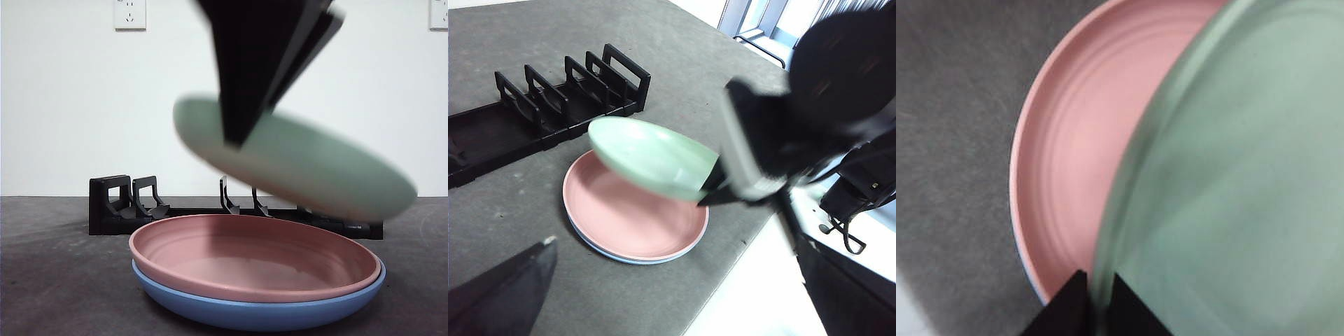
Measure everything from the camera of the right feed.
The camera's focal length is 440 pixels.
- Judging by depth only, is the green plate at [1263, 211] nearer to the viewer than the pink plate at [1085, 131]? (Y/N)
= Y.
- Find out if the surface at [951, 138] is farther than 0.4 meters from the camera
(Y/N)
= N.
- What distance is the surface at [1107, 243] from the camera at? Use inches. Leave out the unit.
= 4.3
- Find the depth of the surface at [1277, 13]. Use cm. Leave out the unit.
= 13.7
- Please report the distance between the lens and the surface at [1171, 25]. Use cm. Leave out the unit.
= 23.4
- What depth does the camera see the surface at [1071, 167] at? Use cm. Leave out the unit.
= 22.8
